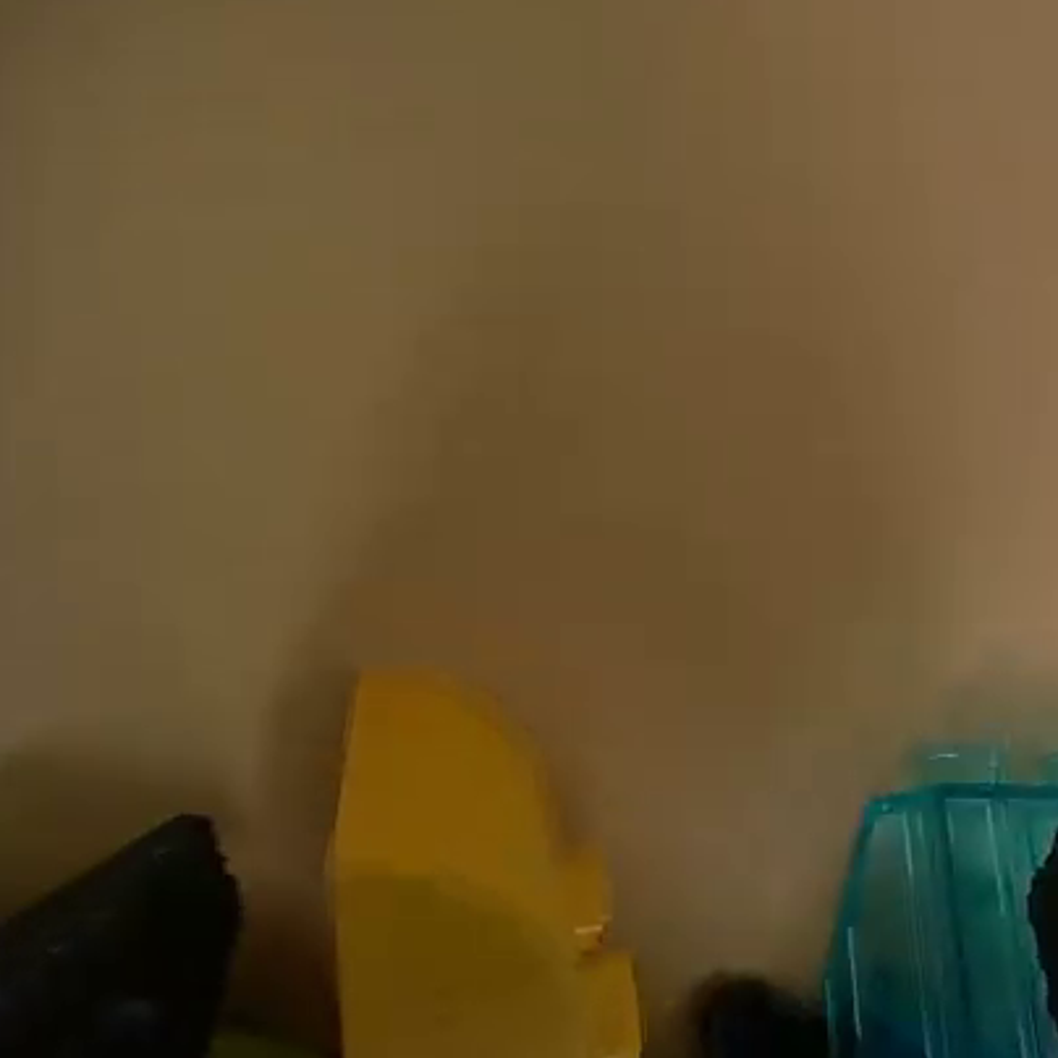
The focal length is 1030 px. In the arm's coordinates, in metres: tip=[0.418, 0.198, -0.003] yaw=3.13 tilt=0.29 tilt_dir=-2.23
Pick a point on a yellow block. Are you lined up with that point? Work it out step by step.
Yellow block: pixel (451, 930)
Spot straight below the gripper: (601, 790)
Gap right in the image ≈ -0.016 m
Gap up in the image ≈ 0.006 m, after correcting for the viewing angle (in raw pixels, the point is below the landing spot)
Image right, in the arm's axes = (cos(yaw), sin(yaw)) = (cos(3.13), sin(3.13)) = (-1.000, 0.012)
Image up, in the arm's axes = (-sin(yaw), cos(yaw)) = (-0.012, -1.000)
Move = gap right × image right + gap up × image up = -0.016 × (-1.000, 0.012) + 0.006 × (-0.012, -1.000) = (0.016, -0.006) m
Target = tip + move = (0.418, 0.198) + (0.016, -0.006) = (0.434, 0.192) m
Length of the move = √(0.016² + (-0.006)²) = 0.017 m
Lined up (within 0.02 m)? 0.017 < 0.02, so yes
